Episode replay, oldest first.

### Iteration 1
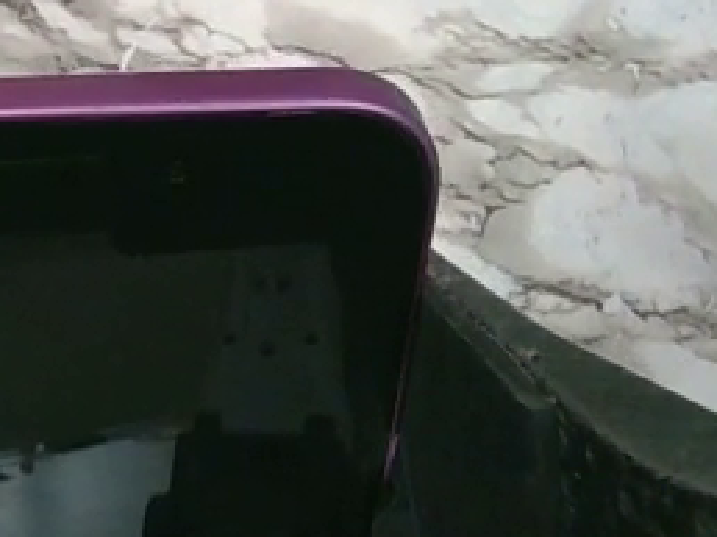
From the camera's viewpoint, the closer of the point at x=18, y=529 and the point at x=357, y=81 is the point at x=357, y=81.
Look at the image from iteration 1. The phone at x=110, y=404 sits 13 centimetres from the camera.
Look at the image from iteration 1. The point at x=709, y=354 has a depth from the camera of 41 centimetres.

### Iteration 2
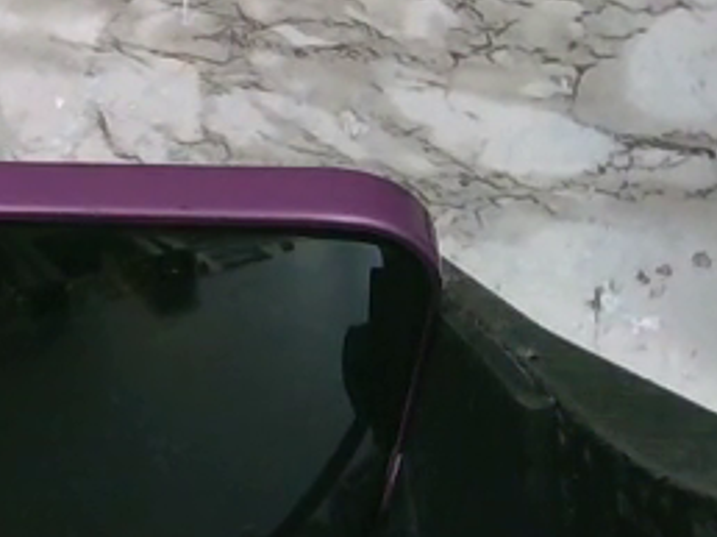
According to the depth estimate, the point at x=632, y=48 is 39 centimetres from the camera.
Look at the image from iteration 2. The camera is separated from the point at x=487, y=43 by 39 centimetres.

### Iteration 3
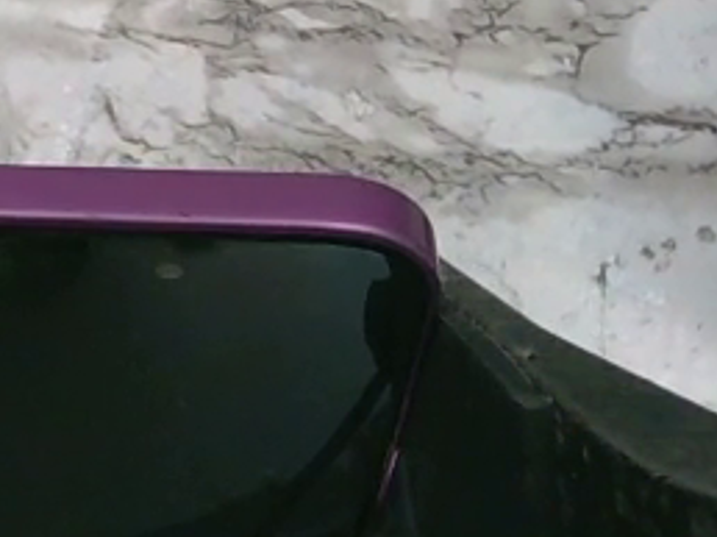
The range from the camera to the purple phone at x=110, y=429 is 13 centimetres.
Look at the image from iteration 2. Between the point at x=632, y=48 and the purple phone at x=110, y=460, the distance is 30 centimetres.

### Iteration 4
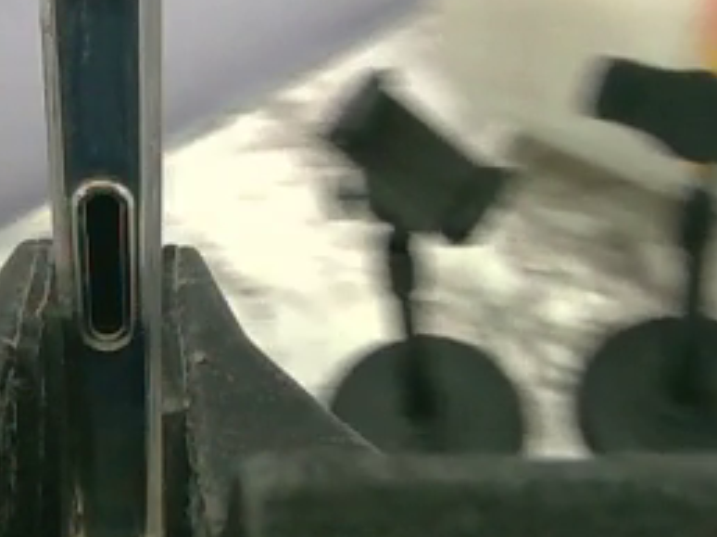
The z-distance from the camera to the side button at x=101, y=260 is 11 centimetres.
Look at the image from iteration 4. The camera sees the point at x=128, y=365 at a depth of 11 centimetres.
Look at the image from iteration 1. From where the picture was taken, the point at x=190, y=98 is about 11 centimetres away.
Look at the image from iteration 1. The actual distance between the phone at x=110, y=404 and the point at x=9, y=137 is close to 4 centimetres.
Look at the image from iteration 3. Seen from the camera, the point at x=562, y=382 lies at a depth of 10 centimetres.
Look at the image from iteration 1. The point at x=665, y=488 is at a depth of 7 centimetres.
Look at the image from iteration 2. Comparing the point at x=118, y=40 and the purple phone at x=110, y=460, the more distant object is the point at x=118, y=40.
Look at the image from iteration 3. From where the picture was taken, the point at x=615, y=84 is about 39 centimetres away.
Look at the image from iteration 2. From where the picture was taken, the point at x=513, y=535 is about 10 centimetres away.
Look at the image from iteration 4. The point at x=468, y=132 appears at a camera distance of 78 centimetres.
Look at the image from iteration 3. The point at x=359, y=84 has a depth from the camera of 39 centimetres.
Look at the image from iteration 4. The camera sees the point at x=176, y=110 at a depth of 85 centimetres.
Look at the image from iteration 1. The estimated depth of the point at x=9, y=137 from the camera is 10 centimetres.
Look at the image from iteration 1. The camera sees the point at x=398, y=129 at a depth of 11 centimetres.
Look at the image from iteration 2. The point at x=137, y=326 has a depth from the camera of 12 centimetres.
